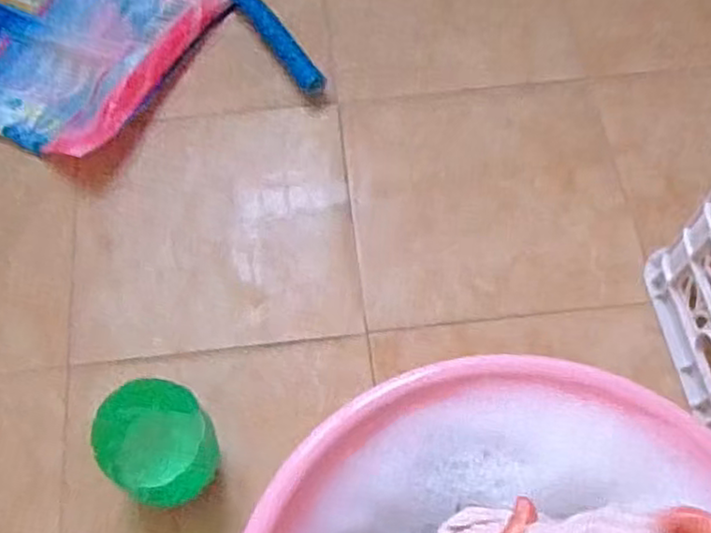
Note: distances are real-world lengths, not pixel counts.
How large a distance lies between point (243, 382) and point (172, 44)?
1.443ft

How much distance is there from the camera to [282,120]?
2.805 feet

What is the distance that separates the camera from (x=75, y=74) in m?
0.887

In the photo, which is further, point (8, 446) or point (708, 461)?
point (8, 446)

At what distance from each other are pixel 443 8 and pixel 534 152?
0.244 metres

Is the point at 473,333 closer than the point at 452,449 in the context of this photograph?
No

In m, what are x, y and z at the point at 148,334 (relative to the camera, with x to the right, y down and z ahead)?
(-0.207, 0.071, 0.697)

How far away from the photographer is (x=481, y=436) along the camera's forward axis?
0.495 m

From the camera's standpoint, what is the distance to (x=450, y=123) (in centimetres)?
86.0

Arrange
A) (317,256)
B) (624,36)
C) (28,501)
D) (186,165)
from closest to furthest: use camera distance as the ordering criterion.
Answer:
(28,501) < (317,256) < (186,165) < (624,36)

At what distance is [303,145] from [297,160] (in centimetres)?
2.1

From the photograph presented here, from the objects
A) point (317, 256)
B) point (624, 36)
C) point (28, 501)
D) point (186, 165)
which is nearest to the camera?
point (28, 501)

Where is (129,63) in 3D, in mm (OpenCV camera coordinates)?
(-262, -229, 864)

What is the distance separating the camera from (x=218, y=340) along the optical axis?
2.260 ft

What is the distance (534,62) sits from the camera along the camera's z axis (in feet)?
2.953

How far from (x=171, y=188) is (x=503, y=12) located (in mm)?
476

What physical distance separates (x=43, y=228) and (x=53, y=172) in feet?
0.233

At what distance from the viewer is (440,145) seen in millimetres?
842

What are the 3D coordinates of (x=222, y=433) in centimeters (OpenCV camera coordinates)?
(-12.6, 16.0, 64.6)

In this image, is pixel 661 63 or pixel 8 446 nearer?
pixel 8 446

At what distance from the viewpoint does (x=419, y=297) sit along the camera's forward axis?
72.1cm

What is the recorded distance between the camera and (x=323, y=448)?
481 mm

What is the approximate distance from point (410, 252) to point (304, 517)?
1.166 feet
